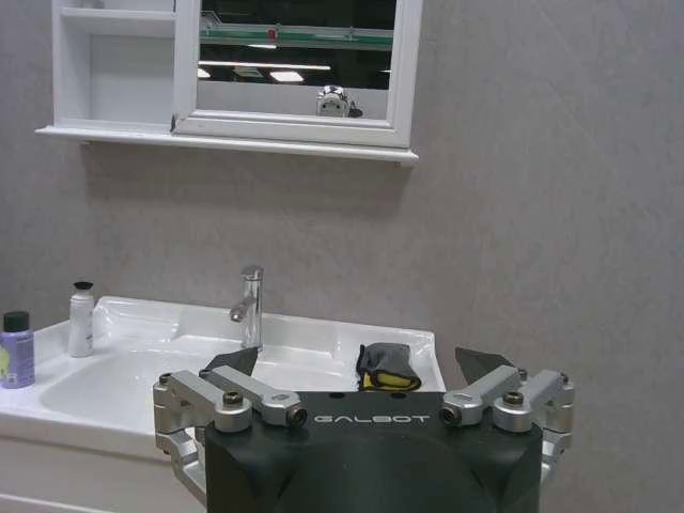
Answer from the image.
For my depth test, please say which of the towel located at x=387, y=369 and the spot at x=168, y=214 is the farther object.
spot at x=168, y=214
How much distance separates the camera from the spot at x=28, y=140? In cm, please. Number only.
100.8
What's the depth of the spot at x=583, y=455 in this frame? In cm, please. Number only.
96.3
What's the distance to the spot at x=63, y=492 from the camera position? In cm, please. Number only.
57.5
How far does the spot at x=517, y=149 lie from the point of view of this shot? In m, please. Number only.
0.889
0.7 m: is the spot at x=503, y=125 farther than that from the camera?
yes
